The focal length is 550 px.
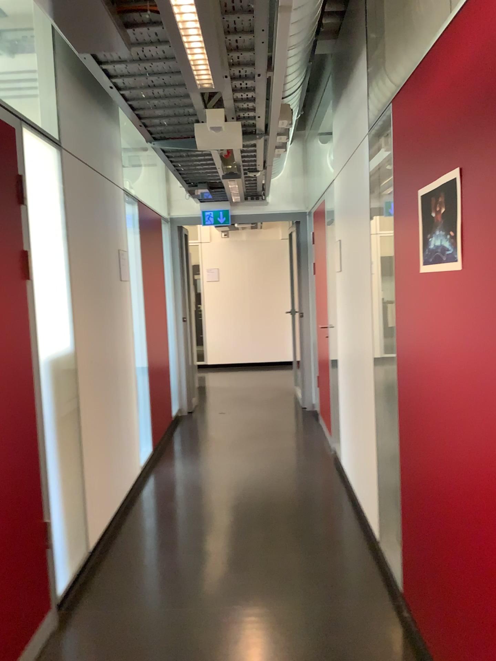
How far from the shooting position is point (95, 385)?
3.11 m

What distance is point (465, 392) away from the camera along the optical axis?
4.97ft

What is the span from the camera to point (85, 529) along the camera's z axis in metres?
2.88

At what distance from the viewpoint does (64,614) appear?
2439mm

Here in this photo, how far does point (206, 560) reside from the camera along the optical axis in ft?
9.47

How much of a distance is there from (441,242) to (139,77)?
1.47 metres

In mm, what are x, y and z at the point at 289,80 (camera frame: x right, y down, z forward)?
(202, -1248, 2775)

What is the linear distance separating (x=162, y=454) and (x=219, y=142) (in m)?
2.76

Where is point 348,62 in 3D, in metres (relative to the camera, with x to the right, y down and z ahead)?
(0.57, -1.53, 3.17)

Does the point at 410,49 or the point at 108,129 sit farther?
the point at 108,129

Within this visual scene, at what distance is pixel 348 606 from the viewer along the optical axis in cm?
244

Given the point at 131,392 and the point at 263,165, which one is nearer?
the point at 131,392

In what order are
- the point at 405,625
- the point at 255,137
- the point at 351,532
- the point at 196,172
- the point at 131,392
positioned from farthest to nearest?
the point at 196,172 > the point at 131,392 > the point at 255,137 > the point at 351,532 > the point at 405,625

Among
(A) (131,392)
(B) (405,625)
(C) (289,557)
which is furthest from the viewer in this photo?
(A) (131,392)

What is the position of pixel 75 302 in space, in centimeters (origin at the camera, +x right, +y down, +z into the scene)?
(-89, -14, 282)

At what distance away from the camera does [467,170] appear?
1.44 metres

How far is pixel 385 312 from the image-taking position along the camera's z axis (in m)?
2.62

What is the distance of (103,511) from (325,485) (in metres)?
1.53

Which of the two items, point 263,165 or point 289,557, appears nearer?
point 289,557

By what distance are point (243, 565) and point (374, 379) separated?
1161mm

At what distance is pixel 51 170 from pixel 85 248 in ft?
1.77

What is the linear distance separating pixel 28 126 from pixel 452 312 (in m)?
1.89

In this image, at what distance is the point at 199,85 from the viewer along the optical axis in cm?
220
